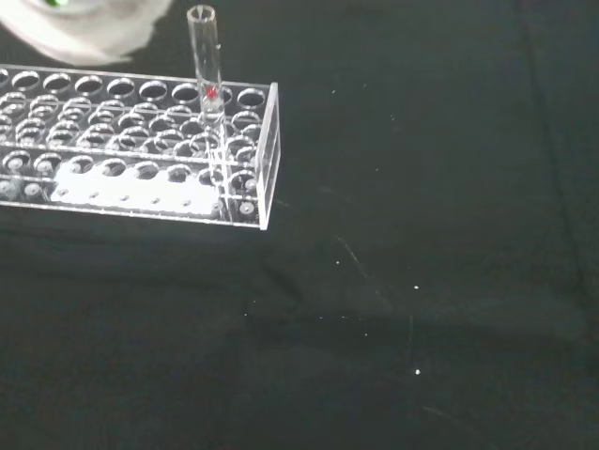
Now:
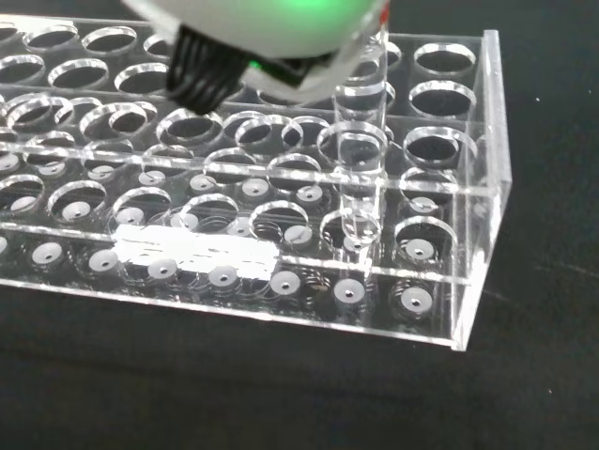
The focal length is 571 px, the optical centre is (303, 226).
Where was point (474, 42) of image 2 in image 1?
[266, 89]
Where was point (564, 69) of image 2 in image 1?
[354, 69]
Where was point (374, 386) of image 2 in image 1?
[223, 246]
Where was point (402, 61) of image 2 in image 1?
[232, 100]
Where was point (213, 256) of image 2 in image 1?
[150, 190]
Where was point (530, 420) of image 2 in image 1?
[286, 255]
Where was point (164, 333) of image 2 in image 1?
[129, 227]
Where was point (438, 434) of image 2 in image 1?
[248, 262]
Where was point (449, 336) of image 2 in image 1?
[258, 223]
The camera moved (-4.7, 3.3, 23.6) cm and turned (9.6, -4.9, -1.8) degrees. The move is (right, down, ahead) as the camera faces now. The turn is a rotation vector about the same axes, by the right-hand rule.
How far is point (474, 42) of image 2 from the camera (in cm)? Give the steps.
Match in image 1: (266, 89)
Lens distortion: small
Corrected for the turn = (266, 89) rotated by (-9.6, 4.9, 1.8) degrees = (318, 187)
Disparity in x = 318 − 474 = -156 px
Pixels from centre = 318 − 303 = 15 px
Depth = (focal length × move right − pixels from centre × move ahead) ÷ disparity = (571 × (-4.7) − 15 × 23.6) ÷ (-156) = (-2683.7 − 354) ÷ (-156) = -3037.7 ÷ (-156) = 19.5 cm
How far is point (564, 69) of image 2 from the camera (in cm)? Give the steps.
Match in image 1: (354, 69)
Lens distortion: small
Corrected for the turn = (354, 69) rotated by (-9.6, 4.9, 1.8) degrees = (405, 169)
Disparity in x = 405 − 564 = -159 px
Pixels from centre = 405 − 303 = 102 px
Depth = (focal length × move right − pixels from centre × move ahead) ÷ disparity = (571 × (-4.7) − 102 × 23.6) ÷ (-159) = (-2683.7 − 2407.2) ÷ (-159) = -5090.9 ÷ (-159) = 32.0 cm
